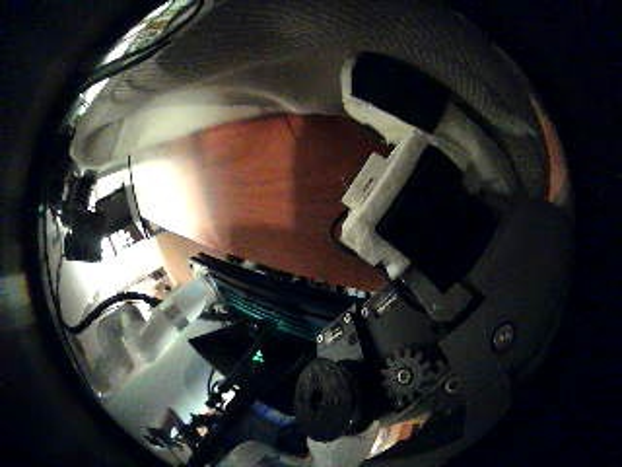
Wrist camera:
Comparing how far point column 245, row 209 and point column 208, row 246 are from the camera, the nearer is point column 245, row 209.
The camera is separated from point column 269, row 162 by 4 in.
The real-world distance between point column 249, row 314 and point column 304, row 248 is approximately 14 in.
